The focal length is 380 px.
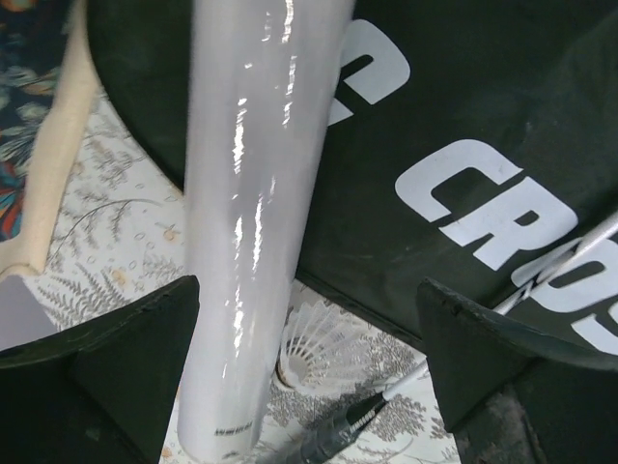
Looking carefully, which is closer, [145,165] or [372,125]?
[372,125]

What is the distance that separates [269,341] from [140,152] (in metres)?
0.16

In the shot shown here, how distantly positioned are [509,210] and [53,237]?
0.36 meters

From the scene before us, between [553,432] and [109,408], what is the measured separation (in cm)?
9.0

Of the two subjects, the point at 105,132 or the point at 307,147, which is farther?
the point at 105,132

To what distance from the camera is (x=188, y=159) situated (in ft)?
0.59

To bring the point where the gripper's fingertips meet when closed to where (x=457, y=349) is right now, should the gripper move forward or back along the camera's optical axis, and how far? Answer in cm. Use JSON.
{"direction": "back", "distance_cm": 4.2}

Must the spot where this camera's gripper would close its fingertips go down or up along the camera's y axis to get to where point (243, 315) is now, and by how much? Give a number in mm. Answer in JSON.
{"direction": "down", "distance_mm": 25}

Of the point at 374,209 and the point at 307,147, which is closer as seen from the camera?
the point at 307,147

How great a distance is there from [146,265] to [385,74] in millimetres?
235

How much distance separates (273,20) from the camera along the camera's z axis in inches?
5.39

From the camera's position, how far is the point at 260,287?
20.3cm

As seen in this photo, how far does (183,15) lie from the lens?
0.656 feet

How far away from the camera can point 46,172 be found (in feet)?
0.94

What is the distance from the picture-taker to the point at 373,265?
231 mm

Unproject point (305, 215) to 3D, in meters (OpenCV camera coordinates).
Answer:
(-0.003, -0.011, 0.198)

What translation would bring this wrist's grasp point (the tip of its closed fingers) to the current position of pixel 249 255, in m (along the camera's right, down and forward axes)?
(-0.029, -0.009, 0.041)

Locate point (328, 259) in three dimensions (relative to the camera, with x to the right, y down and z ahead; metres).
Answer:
(0.012, 0.015, 0.239)

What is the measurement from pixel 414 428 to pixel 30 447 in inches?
11.09

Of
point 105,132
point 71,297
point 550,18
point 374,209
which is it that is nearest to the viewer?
point 550,18

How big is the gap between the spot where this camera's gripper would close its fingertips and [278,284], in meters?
0.06

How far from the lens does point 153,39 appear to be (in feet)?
0.68

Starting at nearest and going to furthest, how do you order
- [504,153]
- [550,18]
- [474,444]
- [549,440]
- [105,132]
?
[549,440]
[474,444]
[550,18]
[504,153]
[105,132]

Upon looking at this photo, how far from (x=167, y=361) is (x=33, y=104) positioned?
21.3 centimetres

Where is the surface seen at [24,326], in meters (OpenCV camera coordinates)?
(-0.306, 0.097, 0.398)

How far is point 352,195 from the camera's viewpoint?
0.22m

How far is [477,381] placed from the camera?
0.09 meters
